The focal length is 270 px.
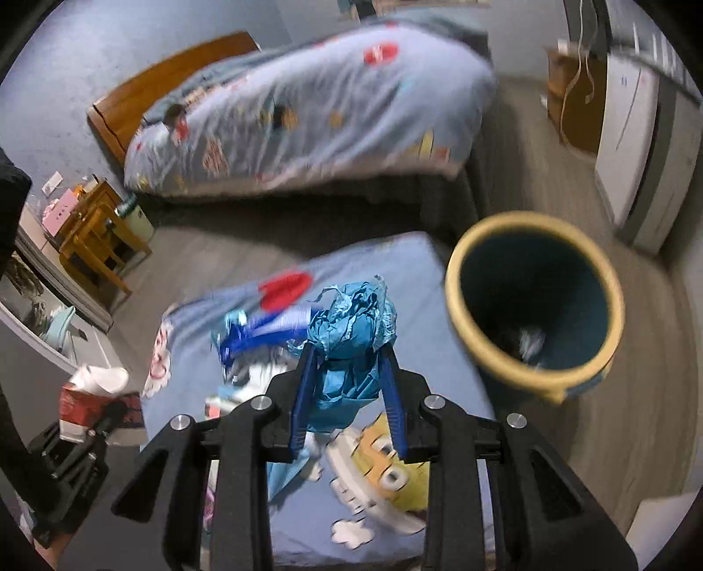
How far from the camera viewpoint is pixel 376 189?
586mm

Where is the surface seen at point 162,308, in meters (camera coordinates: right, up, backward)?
(-0.719, -0.081, -0.871)

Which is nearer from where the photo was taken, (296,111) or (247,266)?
(296,111)

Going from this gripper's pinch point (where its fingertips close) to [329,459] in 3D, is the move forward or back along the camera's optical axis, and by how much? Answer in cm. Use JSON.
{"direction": "forward", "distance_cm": 12.5}

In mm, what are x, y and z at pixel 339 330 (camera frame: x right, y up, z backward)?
(-4, -18, -113)

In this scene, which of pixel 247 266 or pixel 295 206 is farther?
pixel 295 206

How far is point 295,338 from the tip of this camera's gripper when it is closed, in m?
0.186

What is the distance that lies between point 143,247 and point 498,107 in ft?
7.444

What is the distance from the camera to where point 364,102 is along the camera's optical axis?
41.8 cm

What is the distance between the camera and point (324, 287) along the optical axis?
15.55 inches

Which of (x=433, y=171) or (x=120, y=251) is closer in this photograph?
(x=433, y=171)

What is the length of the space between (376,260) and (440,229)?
0.389m

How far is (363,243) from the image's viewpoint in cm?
77.4

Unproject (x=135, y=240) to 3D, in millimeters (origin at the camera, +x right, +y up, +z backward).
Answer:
(-1126, 254, -1087)

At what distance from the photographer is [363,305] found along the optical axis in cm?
12.3

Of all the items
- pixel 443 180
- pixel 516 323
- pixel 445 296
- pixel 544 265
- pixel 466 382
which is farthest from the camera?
pixel 443 180

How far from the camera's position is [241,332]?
0.345 m

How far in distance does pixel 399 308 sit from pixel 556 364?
33.6cm

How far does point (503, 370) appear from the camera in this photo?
234 millimetres

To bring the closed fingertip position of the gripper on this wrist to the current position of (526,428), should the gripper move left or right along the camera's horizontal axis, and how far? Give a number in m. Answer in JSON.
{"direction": "right", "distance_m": 0.053}

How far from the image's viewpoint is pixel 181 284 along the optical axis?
0.916 m

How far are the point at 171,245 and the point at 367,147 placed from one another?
45.65 inches

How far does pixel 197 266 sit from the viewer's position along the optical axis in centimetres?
94.5

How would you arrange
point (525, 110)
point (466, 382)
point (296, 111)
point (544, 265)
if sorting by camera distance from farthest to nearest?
point (525, 110) → point (296, 111) → point (544, 265) → point (466, 382)

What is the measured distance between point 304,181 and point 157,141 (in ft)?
3.353

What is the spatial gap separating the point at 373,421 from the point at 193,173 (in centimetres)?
107.1

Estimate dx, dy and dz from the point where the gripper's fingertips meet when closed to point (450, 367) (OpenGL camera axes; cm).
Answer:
(11.4, -5.3, -15.0)
